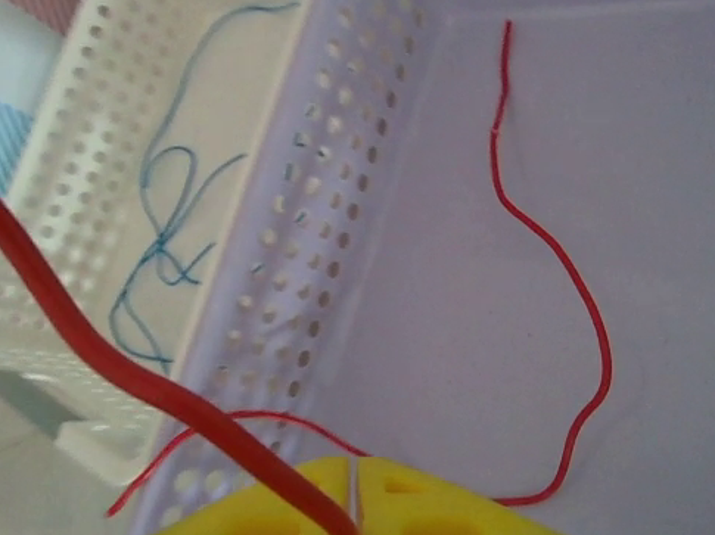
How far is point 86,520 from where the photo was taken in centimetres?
35.6

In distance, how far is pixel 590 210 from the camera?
0.237 m

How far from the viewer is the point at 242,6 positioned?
40.3cm

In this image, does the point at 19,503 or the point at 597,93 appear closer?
the point at 597,93

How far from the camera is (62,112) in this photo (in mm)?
365

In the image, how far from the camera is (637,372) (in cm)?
21.1

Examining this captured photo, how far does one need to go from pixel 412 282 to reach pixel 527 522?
0.204m

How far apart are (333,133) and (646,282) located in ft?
0.465

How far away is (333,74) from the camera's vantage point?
0.251 metres

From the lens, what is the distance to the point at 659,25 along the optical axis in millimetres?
242

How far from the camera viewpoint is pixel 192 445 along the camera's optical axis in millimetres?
227

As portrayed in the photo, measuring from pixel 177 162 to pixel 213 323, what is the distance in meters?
0.207

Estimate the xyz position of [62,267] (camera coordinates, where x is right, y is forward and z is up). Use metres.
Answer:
(-0.197, 0.382, 0.000)

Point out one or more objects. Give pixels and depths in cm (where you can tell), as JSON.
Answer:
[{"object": "red cable", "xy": [58, 296]}, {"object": "lavender tray", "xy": [705, 136], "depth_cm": 22.1}, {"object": "white tray", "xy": [58, 136], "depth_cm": 36.6}]

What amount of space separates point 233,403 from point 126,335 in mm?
171

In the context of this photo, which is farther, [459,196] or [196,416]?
[459,196]

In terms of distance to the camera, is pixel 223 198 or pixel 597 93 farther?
pixel 223 198

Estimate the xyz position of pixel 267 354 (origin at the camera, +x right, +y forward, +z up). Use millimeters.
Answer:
(-39, 251, -38)
